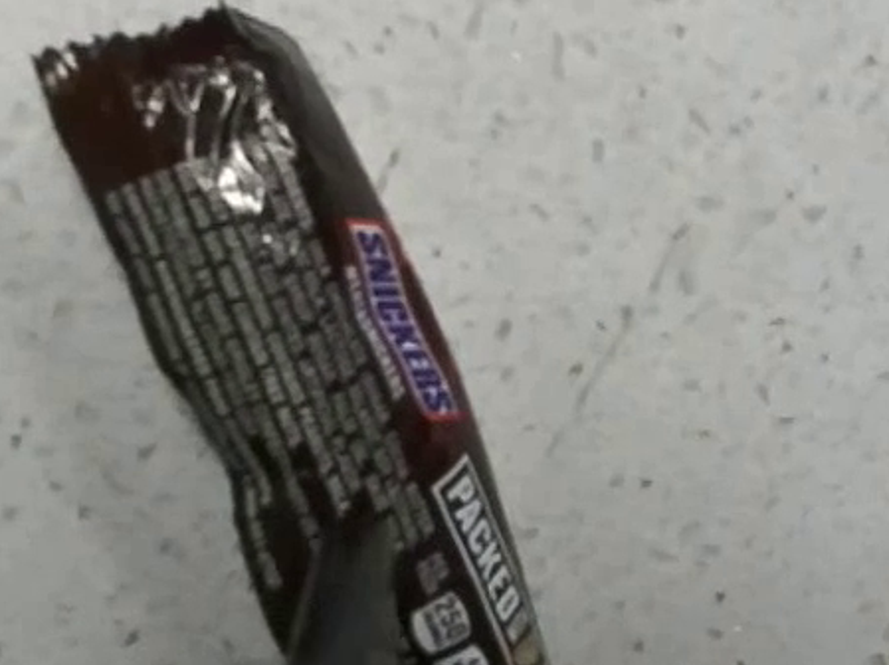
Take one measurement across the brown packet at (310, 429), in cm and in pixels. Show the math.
Real span ≈ 3.6 cm
Opposite edges: (226, 465), (454, 368)
Apparent span = √((454 − 226)² + (465 − 368)²) = 248 px
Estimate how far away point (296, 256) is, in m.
0.19
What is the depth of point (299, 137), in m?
0.19
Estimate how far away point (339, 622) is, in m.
0.13
